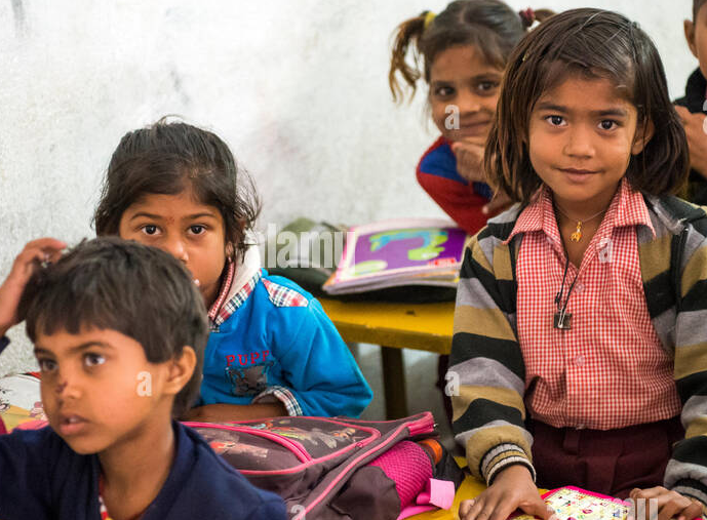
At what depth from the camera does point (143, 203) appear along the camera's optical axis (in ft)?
7.39

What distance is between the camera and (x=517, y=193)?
7.61 feet

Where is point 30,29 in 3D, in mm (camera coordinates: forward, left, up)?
(2708, 617, 441)

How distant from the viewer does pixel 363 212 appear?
3755mm

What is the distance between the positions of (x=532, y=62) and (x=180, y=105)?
106 cm

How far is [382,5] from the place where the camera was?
12.0 feet

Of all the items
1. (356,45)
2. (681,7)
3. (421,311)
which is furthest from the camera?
(681,7)

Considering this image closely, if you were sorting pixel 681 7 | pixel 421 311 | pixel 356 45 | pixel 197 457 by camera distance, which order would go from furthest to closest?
1. pixel 681 7
2. pixel 356 45
3. pixel 421 311
4. pixel 197 457

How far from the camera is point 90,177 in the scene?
2.89m

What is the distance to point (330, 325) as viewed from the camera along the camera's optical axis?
2.46 metres

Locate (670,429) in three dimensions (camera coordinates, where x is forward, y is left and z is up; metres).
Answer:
(2.22, -0.49, -0.26)

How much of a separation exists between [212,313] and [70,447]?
65 cm

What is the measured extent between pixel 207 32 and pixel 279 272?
55 centimetres

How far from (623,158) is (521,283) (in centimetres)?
25

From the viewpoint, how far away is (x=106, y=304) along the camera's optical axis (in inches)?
63.3

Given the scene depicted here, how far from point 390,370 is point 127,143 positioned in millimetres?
1340

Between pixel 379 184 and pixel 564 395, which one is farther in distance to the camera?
pixel 379 184

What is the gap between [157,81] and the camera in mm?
3004

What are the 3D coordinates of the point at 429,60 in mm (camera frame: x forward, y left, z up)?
(3157, -167, 440)

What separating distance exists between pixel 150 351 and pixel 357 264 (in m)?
1.50

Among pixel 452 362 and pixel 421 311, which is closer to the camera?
pixel 452 362

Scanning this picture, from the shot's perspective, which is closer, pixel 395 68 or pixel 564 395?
pixel 564 395

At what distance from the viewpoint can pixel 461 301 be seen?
2.31 m
